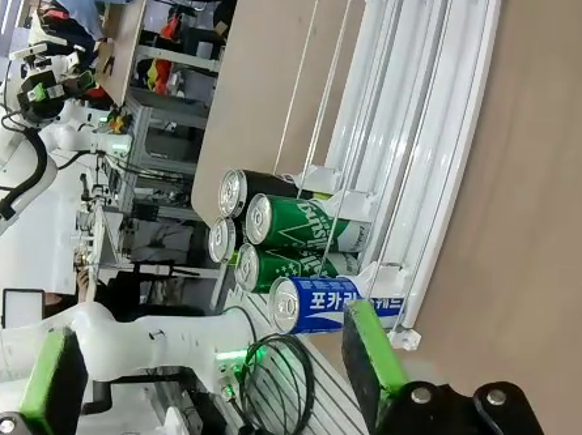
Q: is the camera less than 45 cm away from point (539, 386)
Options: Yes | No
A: Yes
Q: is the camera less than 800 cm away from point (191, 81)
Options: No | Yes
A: Yes
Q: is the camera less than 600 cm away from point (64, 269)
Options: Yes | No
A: Yes
